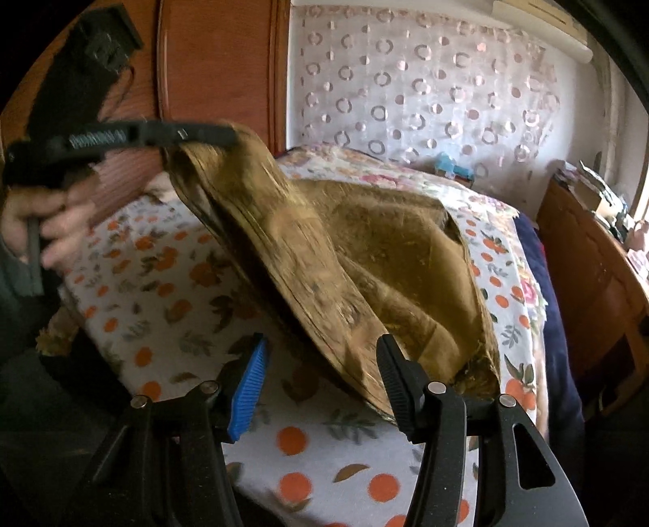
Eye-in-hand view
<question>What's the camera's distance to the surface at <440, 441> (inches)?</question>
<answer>2.0 inches</answer>
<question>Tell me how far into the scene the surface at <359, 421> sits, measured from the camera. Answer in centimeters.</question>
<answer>15.3 centimeters</answer>
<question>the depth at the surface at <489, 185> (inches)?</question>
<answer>65.3 inches</answer>
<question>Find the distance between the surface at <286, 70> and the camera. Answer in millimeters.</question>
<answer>1674 millimeters</answer>
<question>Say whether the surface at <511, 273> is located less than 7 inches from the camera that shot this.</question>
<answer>no</answer>
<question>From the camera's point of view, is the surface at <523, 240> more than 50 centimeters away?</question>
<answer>yes</answer>
